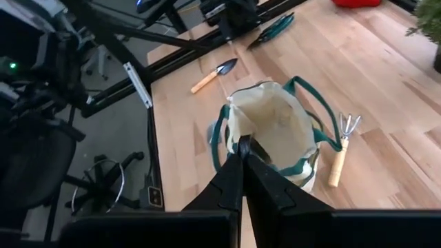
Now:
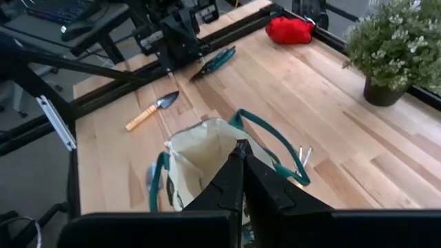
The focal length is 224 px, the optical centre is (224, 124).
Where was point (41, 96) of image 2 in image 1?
[127, 63]
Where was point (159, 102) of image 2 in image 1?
[219, 68]
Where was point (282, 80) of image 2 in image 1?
[340, 47]
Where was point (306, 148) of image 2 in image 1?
[356, 116]
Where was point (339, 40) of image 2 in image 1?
[414, 1]
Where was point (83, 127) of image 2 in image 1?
[157, 89]
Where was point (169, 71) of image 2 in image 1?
[228, 39]
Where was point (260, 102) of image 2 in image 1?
[314, 70]
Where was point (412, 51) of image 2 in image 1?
out of view
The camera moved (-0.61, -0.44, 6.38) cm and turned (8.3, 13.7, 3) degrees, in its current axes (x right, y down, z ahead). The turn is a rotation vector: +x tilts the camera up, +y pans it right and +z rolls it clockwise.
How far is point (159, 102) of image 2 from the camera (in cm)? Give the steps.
Match in image 1: (219, 68)
Lens distortion: small
Corrected for the turn = (219, 68) rotated by (-8.3, -13.7, -3) degrees = (163, 102)
Parallax in x = 163 − 159 = 4 px, too small to triangulate
Depth ≈ 61.4 cm
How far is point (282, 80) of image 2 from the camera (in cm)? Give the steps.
Match in image 1: (340, 47)
Lens distortion: small
Corrected for the turn = (340, 47) rotated by (-8.3, -13.7, -3) degrees = (273, 83)
Parallax in x = 273 − 282 = -9 px, too small to triangulate
Depth ≈ 57.9 cm
